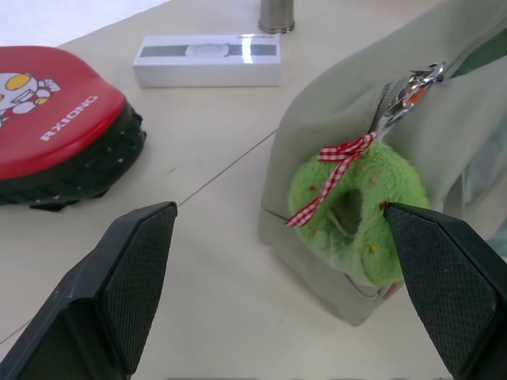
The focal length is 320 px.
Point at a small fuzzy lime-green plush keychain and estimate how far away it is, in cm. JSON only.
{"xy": [381, 174], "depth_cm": 11.9}
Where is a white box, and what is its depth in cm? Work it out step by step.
Pixel: (208, 53)
Edge pixels: (134, 61), (279, 59)
Apparent size = sqrt((279 - 134)^2 + (61 - 59)^2) = 145 px
Actual size ≈ 18.5 cm
Distance = focal length * actual size / apparent size = 320 * 18.5 / 145 = 40.8 cm
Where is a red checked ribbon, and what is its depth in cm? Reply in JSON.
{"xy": [345, 153], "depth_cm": 12.3}
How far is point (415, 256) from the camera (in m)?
0.085
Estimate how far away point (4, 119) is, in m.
0.277
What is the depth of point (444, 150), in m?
0.119
